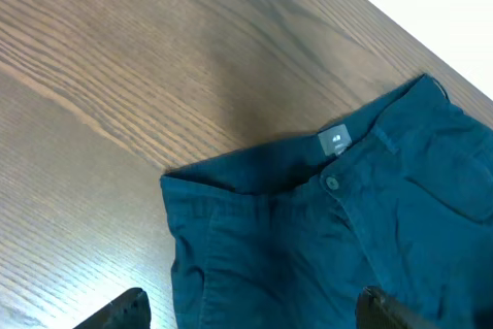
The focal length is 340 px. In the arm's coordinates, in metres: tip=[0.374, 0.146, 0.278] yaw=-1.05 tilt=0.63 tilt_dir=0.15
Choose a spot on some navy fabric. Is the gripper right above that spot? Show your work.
Navy fabric: pixel (303, 225)
Spot straight below the gripper: (186, 248)
Offset right in the picture: about 0.136 m
Offset up in the picture: about 0.027 m
Picture right, in the arm's axes = (cos(yaw), sin(yaw)) = (cos(-1.05), sin(-1.05)) = (0.498, -0.867)
Picture up, in the arm's axes = (-sin(yaw), cos(yaw)) = (0.867, 0.498)
Move = offset right * picture right + offset up * picture up = 0.136 * (0.498, -0.867) + 0.027 * (0.867, 0.498) = (0.091, -0.104) m
New position = tip + move = (0.374, 0.146) + (0.091, -0.104) = (0.465, 0.042) m
Distance to move = sqrt(0.091^2 + (-0.104)^2) = 0.138 m
Lined up (within 0.02 m)? 0.138 >= 0.02, so no
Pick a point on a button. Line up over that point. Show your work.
Button: pixel (330, 181)
Spot straight below the gripper: (186, 248)
Offset right in the picture: about 0.169 m
Offset up in the picture: about 0.080 m
Picture right, in the arm's axes = (cos(yaw), sin(yaw)) = (cos(-1.05), sin(-1.05)) = (0.498, -0.867)
Picture up, in the arm's axes = (-sin(yaw), cos(yaw)) = (0.867, 0.498)
Move = offset right * picture right + offset up * picture up = 0.169 * (0.498, -0.867) + 0.080 * (0.867, 0.498) = (0.154, -0.107) m
New position = tip + move = (0.374, 0.146) + (0.154, -0.107) = (0.528, 0.039) m
Distance to move = sqrt(0.154^2 + (-0.107)^2) = 0.188 m
Already lined up (within 0.02 m)? 0.188 >= 0.02, so no
